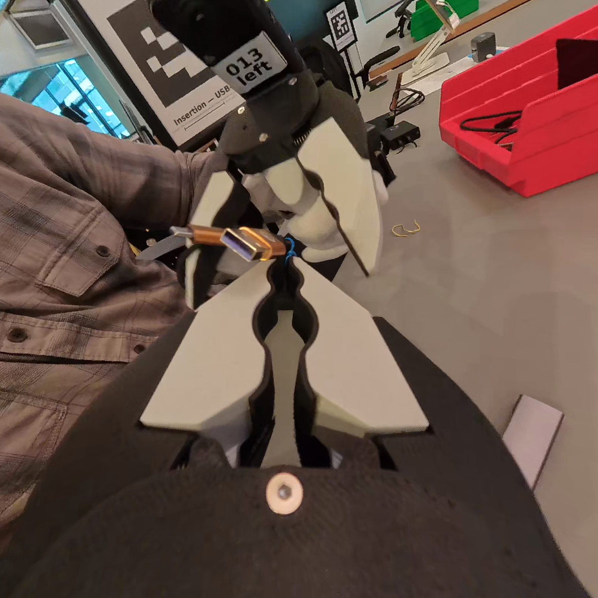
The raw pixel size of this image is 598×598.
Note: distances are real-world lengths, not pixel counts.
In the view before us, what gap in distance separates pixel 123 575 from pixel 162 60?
0.734m

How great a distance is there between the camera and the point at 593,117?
28.0cm

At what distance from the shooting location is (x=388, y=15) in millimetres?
3751

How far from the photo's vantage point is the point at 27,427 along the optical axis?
0.227 metres

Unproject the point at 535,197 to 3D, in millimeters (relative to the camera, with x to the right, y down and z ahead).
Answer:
(254, -111, 335)

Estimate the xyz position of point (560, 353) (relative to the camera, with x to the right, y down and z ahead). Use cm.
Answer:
(17.9, 3.6, 22.0)

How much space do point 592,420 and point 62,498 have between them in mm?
253

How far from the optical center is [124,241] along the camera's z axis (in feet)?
1.168

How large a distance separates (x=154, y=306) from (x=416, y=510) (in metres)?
0.339

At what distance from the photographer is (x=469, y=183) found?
40.8cm

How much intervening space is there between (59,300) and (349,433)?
0.315 meters

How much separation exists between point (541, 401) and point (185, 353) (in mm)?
228

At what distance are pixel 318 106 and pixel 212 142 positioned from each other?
550 millimetres

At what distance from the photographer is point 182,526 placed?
0.046m

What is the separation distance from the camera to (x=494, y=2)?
51.58 inches

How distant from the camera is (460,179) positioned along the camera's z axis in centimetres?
42.5

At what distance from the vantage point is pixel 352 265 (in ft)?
1.292

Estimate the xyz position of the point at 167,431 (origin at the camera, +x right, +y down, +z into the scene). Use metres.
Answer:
(-0.028, 0.028, 0.063)
